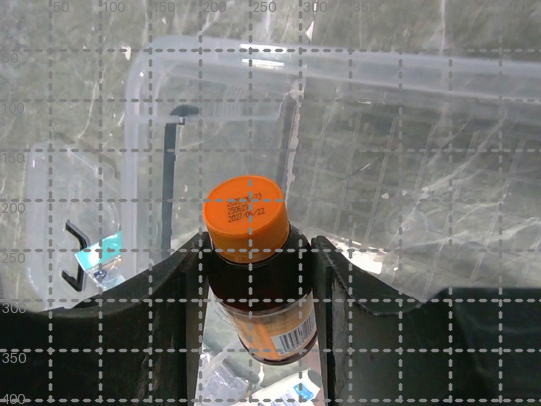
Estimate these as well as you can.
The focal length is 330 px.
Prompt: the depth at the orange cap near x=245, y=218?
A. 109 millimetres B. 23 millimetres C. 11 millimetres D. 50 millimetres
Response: A

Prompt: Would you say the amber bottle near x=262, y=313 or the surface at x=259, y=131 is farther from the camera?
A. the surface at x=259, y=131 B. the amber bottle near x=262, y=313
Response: A

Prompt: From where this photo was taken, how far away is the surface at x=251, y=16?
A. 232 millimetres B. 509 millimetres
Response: A

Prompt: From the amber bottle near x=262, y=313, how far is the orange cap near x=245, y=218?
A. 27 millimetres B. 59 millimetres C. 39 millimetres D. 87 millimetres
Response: C

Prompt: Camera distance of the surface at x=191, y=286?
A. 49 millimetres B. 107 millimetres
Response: B

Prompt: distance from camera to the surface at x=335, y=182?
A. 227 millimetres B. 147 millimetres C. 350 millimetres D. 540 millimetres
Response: A

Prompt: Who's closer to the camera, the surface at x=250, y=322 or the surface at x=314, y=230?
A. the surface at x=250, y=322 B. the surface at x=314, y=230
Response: A

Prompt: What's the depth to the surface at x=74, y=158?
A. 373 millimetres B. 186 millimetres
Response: A

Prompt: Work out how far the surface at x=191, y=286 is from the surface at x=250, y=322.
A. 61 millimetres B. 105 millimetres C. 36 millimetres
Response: C

